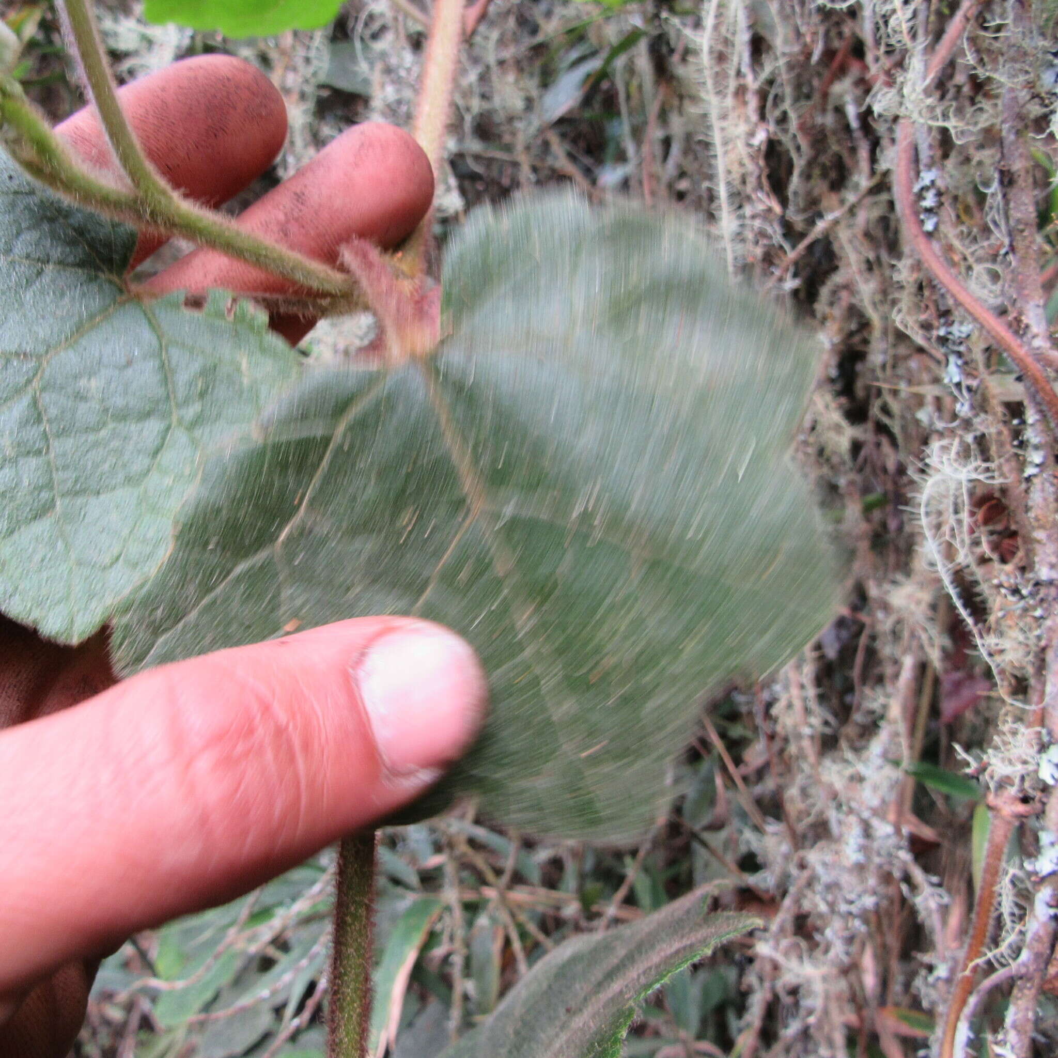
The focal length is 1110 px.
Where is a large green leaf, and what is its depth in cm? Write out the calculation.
Pixel: (537, 508)
Edges: (113, 640), (801, 413)
Span in the image = √((801 − 113)² + (640 − 413)²) = 724 px
True span ≈ 9.0 cm
Distance = focal length × true span / span in the image = 1110 × 9.0 / 724 = 13.8 cm
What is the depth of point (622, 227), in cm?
14.0
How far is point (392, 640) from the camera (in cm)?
13.5
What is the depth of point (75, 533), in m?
0.15
